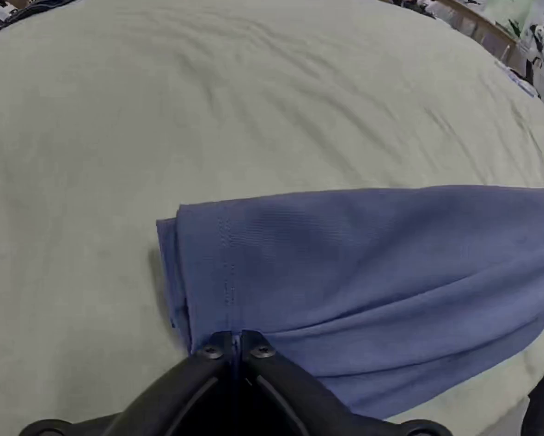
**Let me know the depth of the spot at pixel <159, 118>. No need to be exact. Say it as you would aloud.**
One hundred seventy-four millimetres.

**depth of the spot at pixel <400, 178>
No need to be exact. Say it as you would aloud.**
One hundred eighty-seven millimetres.

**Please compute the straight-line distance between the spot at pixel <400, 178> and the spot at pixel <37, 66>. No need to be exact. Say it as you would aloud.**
Four hundred twenty-three millimetres.

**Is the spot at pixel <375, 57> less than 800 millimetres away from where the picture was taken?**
Yes.

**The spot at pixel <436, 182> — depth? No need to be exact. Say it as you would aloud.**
One hundred ninety-six millimetres.

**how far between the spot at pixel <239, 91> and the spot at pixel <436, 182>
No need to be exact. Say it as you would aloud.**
One hundred eighty-four millimetres.

